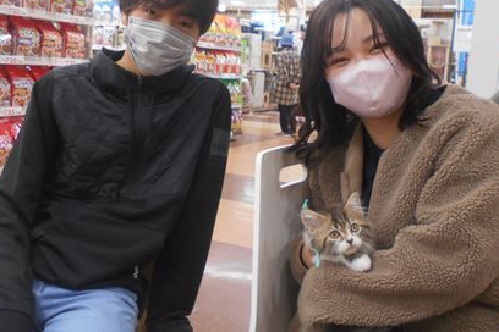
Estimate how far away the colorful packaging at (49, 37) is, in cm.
494.3
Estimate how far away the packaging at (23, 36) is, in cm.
469.4
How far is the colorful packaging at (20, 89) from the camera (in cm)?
455.8
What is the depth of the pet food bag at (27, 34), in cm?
469.4
